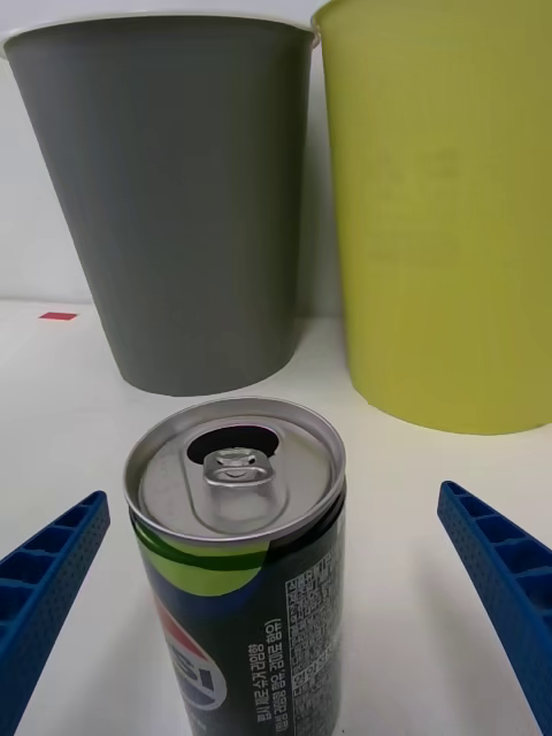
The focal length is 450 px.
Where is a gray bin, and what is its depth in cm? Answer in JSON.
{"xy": [177, 177], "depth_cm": 25.7}
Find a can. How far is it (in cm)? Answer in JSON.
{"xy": [240, 535], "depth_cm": 8.8}
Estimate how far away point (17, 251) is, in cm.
55.5
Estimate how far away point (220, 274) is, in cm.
29.5
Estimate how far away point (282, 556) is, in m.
0.091
